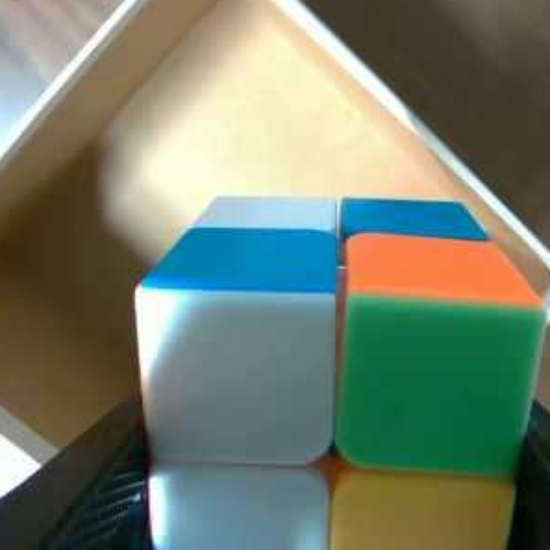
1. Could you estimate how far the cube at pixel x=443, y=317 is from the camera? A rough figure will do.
around 7 cm
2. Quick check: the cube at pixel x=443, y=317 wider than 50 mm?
no
